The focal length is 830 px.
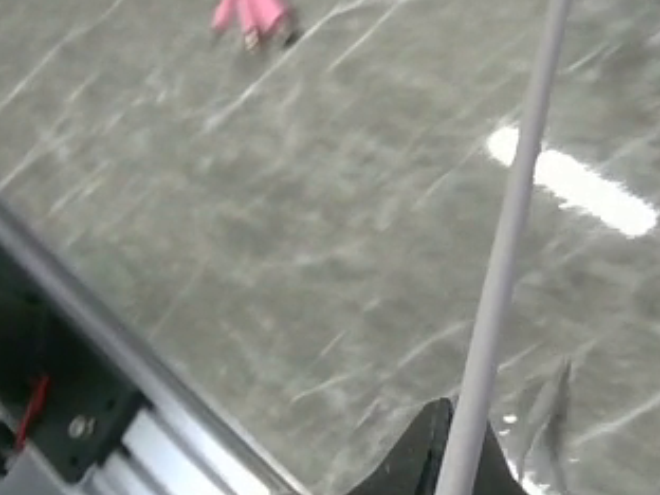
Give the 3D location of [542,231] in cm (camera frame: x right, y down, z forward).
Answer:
(10.2, -0.8, 39.1)

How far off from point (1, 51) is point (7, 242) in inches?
5.88

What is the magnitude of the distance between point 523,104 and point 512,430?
0.16 meters

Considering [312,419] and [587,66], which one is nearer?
[587,66]

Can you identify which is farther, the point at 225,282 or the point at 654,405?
the point at 225,282

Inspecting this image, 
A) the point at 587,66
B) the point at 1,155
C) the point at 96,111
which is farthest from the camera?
the point at 1,155

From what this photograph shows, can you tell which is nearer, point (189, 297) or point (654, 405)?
point (654, 405)

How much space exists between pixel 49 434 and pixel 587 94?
1.192 ft

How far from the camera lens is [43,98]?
0.62 meters

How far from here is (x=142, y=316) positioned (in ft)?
1.70

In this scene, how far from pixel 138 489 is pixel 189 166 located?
0.627 ft

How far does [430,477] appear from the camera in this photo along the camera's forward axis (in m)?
0.10

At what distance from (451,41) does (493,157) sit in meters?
0.07

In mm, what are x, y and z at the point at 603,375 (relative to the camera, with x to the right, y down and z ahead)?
(122, 57, 357)

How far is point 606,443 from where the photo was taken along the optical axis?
1.143 ft

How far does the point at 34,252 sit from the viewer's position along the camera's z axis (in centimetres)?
58.1

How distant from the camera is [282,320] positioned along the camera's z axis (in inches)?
18.15

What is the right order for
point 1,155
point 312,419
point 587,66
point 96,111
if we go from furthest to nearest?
point 1,155 > point 96,111 > point 312,419 > point 587,66

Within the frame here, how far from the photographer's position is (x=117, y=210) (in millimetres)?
551

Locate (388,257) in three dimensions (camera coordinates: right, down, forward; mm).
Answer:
(31, 5, 435)

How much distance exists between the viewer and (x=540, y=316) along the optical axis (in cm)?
38.1

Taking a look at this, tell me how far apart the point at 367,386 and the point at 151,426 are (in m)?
0.14

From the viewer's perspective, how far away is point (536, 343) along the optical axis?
1.241 ft
